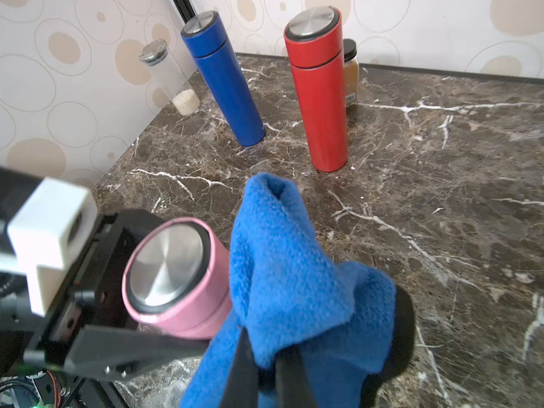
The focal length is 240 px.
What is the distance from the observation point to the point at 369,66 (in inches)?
21.04

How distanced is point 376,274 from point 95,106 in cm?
76.3

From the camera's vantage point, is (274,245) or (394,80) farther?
(394,80)

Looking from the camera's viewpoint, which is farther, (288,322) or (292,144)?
(292,144)

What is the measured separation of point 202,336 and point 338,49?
290mm

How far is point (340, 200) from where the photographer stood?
0.402 meters

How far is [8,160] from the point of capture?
51.7 centimetres

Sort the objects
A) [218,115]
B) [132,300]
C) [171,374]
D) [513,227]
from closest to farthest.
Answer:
1. [132,300]
2. [513,227]
3. [171,374]
4. [218,115]

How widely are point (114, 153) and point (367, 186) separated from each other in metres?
0.685

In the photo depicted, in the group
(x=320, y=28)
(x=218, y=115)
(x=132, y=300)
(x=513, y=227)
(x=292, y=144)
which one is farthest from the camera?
(x=218, y=115)

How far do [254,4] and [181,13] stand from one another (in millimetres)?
250

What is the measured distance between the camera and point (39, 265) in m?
0.122

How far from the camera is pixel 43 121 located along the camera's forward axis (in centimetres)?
54.3

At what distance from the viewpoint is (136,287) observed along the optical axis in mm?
149

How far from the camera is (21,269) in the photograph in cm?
12.2

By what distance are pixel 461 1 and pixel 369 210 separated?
0.365m

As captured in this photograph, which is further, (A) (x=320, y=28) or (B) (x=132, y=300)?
(A) (x=320, y=28)

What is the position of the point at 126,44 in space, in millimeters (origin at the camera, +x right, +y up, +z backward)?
(-386, 395, -627)

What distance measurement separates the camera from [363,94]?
495 millimetres

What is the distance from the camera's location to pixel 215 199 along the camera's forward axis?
477 millimetres

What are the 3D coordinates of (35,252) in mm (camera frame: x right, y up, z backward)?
(-111, -21, -112)

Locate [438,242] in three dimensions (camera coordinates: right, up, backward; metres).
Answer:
(0.224, -0.048, -0.333)

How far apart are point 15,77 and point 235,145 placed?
468 millimetres
